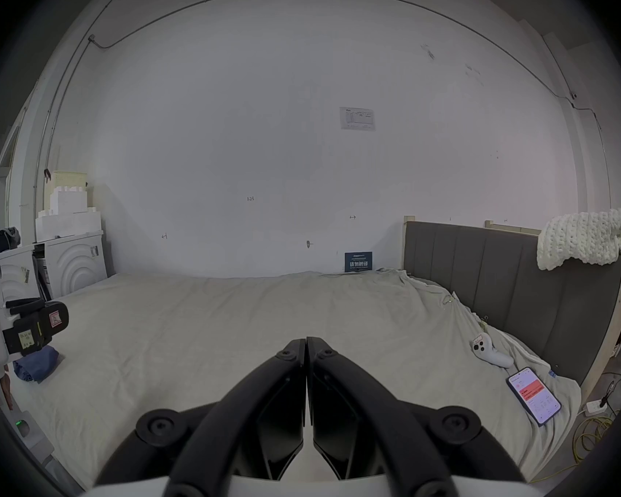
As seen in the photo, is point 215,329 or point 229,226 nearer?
point 215,329

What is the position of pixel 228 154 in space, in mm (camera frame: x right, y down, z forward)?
(-502, -578, 1122)

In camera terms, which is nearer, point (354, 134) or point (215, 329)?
point (215, 329)

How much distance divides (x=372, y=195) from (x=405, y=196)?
9.09 inches

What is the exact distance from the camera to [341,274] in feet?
3.785

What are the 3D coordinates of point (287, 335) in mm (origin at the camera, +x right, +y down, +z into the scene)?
(-67, 252, 564)

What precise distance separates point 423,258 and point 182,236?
142.5cm

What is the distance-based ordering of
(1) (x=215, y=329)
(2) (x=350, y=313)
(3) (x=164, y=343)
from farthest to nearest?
(2) (x=350, y=313)
(1) (x=215, y=329)
(3) (x=164, y=343)

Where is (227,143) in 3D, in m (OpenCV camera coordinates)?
(-0.511, -0.651, 1.110)

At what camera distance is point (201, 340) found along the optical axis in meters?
0.513

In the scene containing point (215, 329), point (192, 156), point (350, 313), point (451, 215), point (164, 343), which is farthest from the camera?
point (451, 215)

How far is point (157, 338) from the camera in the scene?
0.481 meters

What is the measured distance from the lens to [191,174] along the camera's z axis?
1.128 m

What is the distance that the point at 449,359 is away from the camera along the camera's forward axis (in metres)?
0.383

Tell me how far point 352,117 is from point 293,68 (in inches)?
21.26

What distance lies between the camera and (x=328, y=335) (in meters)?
0.557

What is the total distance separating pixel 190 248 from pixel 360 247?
42.84 inches

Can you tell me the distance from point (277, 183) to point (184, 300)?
807mm

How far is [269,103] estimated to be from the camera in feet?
3.536

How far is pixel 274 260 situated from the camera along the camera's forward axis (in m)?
1.239

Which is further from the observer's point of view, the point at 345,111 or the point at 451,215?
the point at 451,215

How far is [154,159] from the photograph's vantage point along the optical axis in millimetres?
1086

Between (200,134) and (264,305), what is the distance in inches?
44.82
